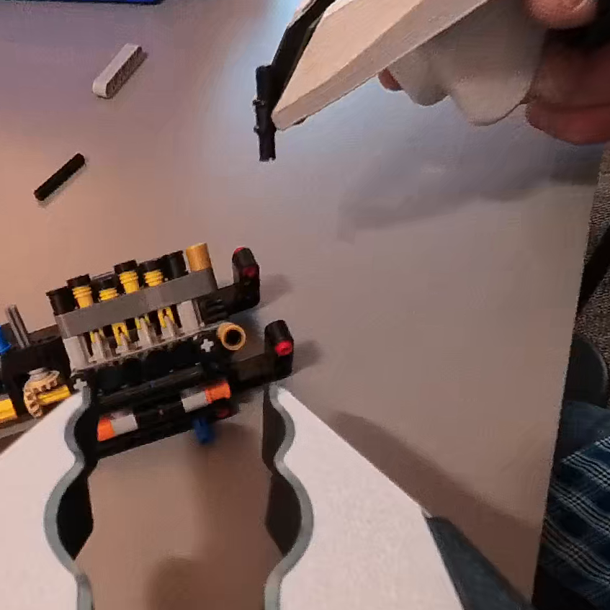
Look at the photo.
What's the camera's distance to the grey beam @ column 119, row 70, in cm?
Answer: 32.4 centimetres
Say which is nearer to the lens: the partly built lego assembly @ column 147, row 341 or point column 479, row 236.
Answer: the partly built lego assembly @ column 147, row 341
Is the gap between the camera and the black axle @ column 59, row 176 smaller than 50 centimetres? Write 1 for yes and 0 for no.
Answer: 1
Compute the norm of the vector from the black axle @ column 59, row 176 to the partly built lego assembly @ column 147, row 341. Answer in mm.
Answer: 127 millimetres
